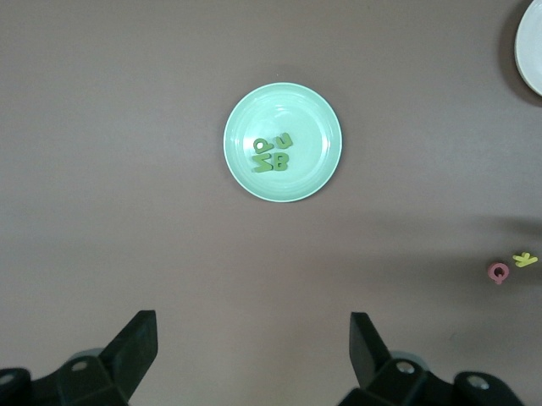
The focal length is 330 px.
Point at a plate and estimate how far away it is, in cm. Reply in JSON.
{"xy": [283, 139], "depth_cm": 57.1}
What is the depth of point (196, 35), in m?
0.565
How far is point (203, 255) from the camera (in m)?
0.606
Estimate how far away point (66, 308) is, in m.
0.629
